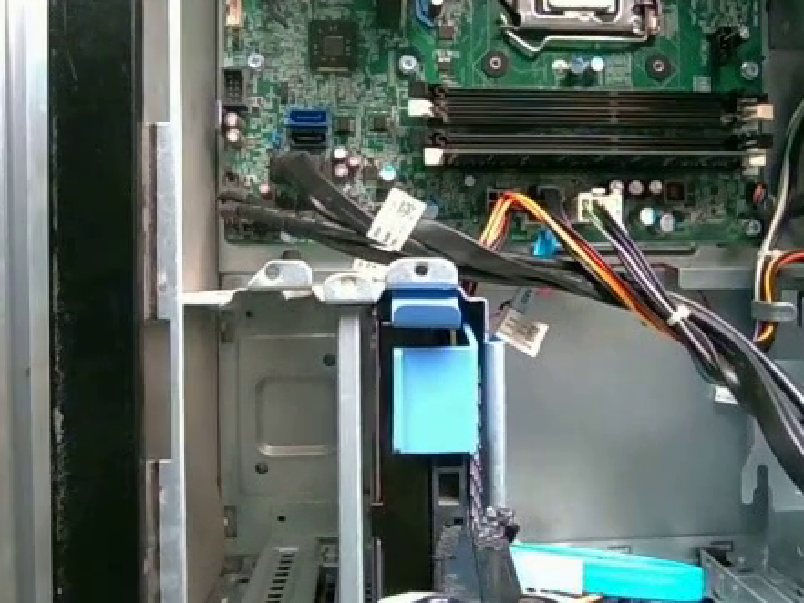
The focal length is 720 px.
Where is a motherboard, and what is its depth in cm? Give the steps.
Pixel: (474, 13)
Opposite edges: (225, 39), (761, 39)
Size in the image = 761 - 225 = 536 px
True size: about 24.2 cm
Distance from the camera = focal length * true size / size in the image = 720 * 24.2 / 536 = 32.5 cm
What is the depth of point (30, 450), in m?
0.322
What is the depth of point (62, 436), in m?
0.153
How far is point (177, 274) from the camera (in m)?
0.163
